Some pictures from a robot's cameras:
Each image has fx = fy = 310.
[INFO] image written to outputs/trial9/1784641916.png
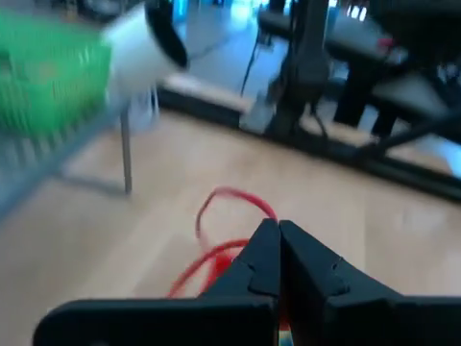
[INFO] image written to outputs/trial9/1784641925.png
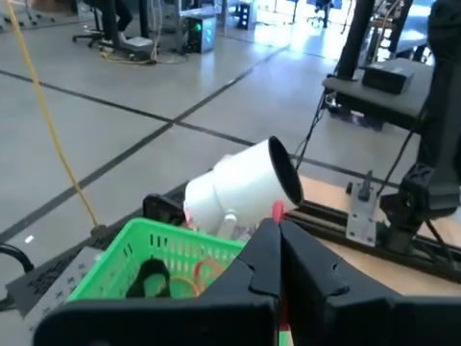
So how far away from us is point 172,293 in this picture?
Approximately 28.2 centimeters.
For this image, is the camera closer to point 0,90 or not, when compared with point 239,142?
Nope.
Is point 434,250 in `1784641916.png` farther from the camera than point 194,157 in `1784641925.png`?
Nope.
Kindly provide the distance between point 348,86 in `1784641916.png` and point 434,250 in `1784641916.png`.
Approximately 51.0 centimeters.
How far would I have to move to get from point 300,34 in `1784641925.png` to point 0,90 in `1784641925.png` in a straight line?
Approximately 436.7 centimeters.
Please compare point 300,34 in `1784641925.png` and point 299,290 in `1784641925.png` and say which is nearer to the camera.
Point 299,290 in `1784641925.png`.
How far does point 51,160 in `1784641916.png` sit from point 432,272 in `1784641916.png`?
Approximately 44.7 centimeters.
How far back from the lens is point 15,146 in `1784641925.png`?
Approximately 229.0 centimeters.
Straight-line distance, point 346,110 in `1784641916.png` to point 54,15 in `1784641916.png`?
Approximately 421.8 centimeters.
